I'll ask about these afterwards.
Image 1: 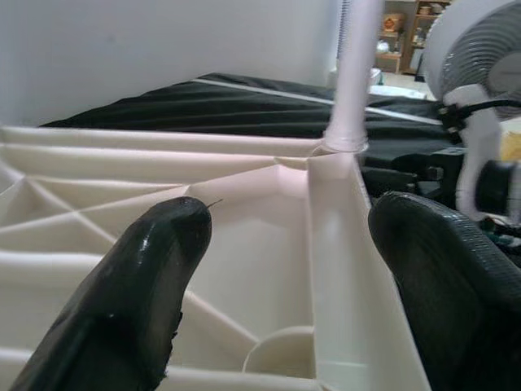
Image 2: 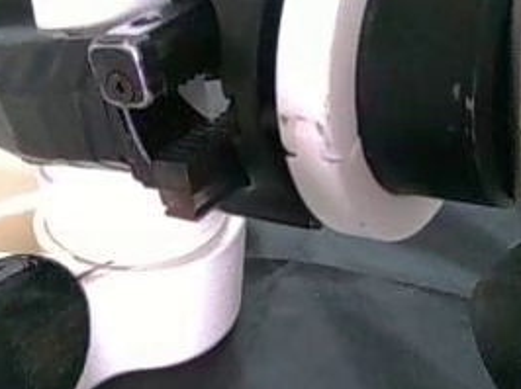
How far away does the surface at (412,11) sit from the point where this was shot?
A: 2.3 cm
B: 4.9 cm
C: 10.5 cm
C
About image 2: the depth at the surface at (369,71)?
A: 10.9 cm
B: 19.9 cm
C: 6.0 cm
A
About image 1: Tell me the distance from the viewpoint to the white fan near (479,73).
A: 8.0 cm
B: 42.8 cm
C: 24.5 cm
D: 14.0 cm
B
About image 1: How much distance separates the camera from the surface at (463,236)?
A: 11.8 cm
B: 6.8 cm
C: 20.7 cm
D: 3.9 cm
B
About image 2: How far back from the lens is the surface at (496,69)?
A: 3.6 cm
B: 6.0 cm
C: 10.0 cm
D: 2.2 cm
C
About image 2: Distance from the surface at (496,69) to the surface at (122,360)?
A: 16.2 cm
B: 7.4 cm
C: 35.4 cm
A
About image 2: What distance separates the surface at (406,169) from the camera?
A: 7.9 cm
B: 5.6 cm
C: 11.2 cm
C
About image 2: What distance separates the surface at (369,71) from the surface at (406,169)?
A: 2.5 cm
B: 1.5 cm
B
